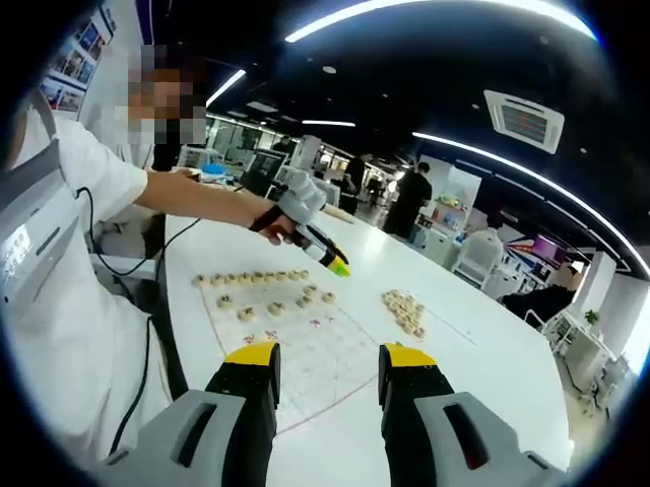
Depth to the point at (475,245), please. 2.20m
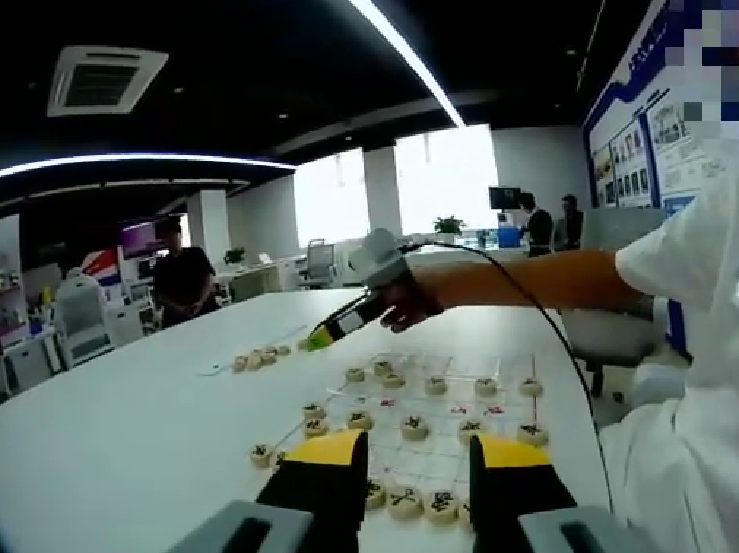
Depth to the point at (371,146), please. 5.24m
